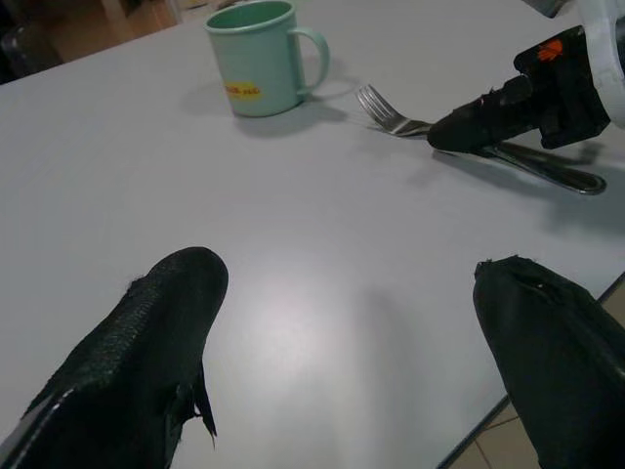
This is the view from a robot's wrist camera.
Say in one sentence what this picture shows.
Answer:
A gripper's view of a white table where a second gripper is at a fork near a light green mug.
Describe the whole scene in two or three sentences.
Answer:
A pale green mug with a yellow label stands on a white table, with a metal fork lying to its right. Another gripper with dark fingertips reaches in from the right and touches the fork. Two dark, worn gripper fingers fill the lower corners of the view, and a tiled floor shows past the table's edge.
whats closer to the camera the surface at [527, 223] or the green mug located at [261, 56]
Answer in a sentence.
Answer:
Of the surface at [527, 223] and the green mug located at [261, 56], the one in front from the camera's view is the surface at [527, 223].
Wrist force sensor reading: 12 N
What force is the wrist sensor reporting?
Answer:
The wrist sensor is reporting a force of 12 N.
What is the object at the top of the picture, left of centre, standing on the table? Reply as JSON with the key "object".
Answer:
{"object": "mug"}
